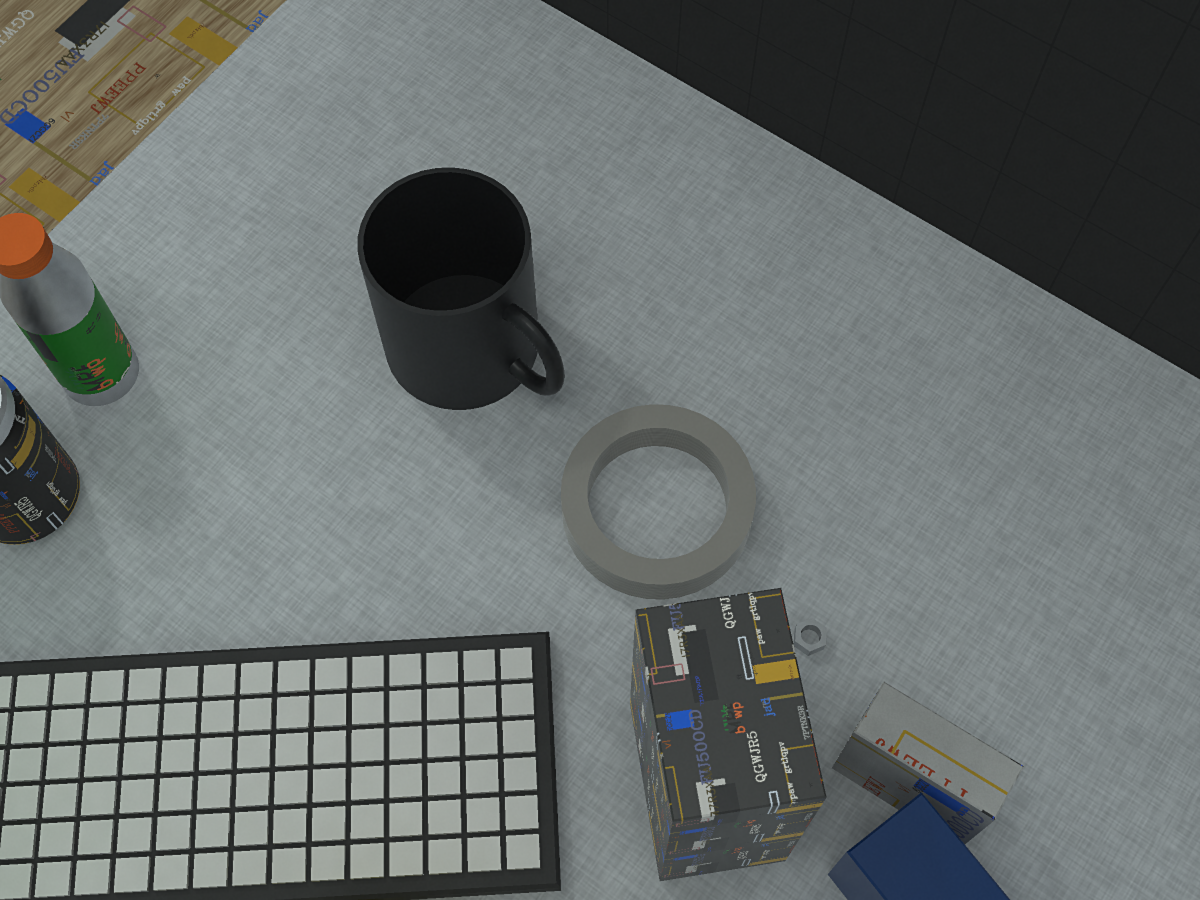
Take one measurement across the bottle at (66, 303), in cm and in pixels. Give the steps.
Physical size ≈ 4.3 cm
Edges: (23, 332), (94, 285)
Size in the image = √((94 - 23)² + (332 - 285)²) = 85 px
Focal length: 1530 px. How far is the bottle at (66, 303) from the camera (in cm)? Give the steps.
Distance from the camera = focal length · physical size / size in the image = 1530 · 4.3 / 85 = 77.4 cm
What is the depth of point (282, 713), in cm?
77.4
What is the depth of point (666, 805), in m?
0.635
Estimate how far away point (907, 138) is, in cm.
86.3
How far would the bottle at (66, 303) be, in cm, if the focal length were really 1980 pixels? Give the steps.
Distance from the camera = focal length · physical size / size in the image = 1980 · 4.3 / 85 = 100.2 cm
